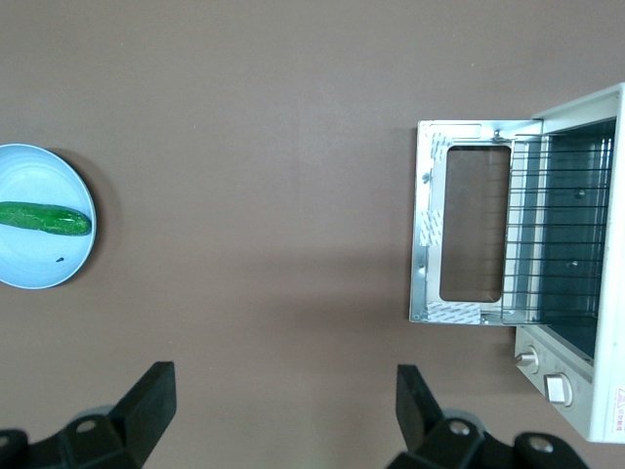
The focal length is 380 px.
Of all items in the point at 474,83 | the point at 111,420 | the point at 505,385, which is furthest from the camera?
the point at 505,385

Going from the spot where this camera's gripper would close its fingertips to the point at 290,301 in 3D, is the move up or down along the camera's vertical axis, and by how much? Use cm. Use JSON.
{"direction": "down", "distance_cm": 5.3}

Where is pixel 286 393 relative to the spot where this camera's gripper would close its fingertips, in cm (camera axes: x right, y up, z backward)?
(-4.1, -21.0, -47.1)

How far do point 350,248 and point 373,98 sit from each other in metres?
0.227

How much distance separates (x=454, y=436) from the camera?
0.301 ft

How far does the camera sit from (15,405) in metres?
0.663

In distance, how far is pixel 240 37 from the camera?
553mm

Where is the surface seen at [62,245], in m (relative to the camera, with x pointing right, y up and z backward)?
(-0.418, -0.017, -0.612)

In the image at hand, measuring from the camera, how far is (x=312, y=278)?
59.6 centimetres

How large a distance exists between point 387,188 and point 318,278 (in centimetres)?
17.6

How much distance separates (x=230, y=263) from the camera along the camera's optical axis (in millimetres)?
601

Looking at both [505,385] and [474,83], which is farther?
[505,385]

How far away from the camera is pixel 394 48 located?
542 millimetres

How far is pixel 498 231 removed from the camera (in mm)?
568

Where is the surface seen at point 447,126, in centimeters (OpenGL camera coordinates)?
(18.0, 14.9, -51.5)

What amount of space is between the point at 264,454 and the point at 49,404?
0.390 meters

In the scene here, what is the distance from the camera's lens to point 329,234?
585 mm

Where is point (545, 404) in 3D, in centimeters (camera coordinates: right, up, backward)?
(36.7, -27.1, -59.8)

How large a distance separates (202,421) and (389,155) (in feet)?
1.774

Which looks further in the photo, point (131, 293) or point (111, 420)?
point (131, 293)

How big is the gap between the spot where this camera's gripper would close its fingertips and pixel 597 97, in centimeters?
40.9

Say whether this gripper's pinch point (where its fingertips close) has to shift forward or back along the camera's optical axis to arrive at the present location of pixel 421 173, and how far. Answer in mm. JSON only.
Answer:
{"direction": "forward", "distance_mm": 374}

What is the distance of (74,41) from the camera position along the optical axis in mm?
570

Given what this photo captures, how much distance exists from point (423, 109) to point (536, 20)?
0.639 ft

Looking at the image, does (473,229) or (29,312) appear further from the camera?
(29,312)

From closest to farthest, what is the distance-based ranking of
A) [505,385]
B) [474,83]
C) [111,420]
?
1. [111,420]
2. [474,83]
3. [505,385]

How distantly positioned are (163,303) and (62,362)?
22.0cm
